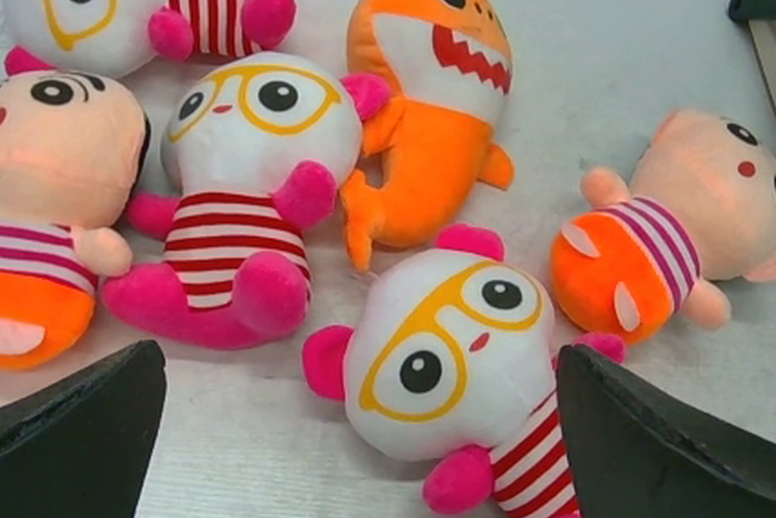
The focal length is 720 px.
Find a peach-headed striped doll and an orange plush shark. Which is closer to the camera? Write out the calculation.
Peach-headed striped doll: at (40, 157), depth ≈ 36.1 cm
Orange plush shark: at (424, 31), depth ≈ 44.1 cm
Compare the depths: 36.1 < 44.1
Answer: peach-headed striped doll
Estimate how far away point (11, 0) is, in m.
0.449
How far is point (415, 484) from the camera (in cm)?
40.1
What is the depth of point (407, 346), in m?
0.355
